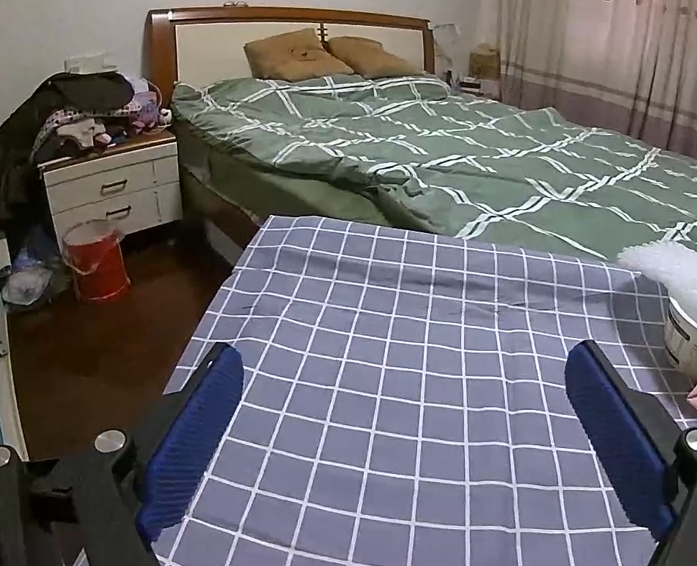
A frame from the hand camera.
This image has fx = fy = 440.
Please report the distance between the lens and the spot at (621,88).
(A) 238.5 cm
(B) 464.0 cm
(A) 238.5 cm
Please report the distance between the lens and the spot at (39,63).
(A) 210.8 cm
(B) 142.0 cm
(B) 142.0 cm
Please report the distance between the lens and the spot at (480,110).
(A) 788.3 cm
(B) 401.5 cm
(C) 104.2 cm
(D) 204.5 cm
(D) 204.5 cm
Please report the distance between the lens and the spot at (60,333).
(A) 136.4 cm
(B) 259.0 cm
(A) 136.4 cm
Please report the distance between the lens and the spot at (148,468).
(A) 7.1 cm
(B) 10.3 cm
(A) 7.1 cm
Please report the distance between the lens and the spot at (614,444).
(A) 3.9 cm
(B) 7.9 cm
(B) 7.9 cm
